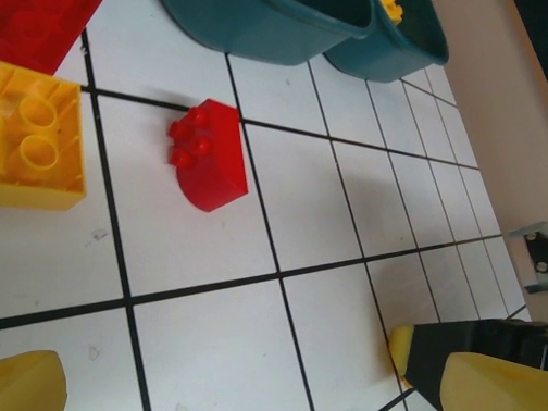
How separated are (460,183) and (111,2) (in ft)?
1.56

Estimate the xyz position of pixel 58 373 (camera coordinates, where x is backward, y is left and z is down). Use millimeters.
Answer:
(-89, 47, 36)

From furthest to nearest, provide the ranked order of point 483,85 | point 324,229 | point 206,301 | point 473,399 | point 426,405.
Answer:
point 483,85 → point 426,405 → point 324,229 → point 206,301 → point 473,399

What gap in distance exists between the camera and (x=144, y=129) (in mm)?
213

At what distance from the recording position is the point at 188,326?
19.5 cm

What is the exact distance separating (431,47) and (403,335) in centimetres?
30.7

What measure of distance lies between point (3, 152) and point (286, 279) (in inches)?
6.49

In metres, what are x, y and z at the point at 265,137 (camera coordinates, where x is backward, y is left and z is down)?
(-0.286, 0.006, -0.045)

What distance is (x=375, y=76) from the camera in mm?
423

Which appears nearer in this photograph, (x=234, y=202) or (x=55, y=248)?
(x=55, y=248)

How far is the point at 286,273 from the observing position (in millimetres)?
258

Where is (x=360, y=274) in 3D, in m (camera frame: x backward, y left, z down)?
(-0.319, -0.063, 0.051)

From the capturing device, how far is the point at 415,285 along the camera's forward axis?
37.9 centimetres

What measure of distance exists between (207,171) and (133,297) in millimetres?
68

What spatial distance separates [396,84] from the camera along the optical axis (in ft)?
1.65

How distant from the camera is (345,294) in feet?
0.97

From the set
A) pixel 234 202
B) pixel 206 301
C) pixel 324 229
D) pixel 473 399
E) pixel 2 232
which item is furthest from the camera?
pixel 324 229

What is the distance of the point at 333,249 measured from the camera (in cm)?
30.3

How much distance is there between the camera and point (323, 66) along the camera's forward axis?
38.1cm

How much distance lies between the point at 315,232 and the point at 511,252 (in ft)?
1.52

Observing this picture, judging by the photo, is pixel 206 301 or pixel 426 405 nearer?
pixel 206 301

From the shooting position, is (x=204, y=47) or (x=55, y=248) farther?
(x=204, y=47)

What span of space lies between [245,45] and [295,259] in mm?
137
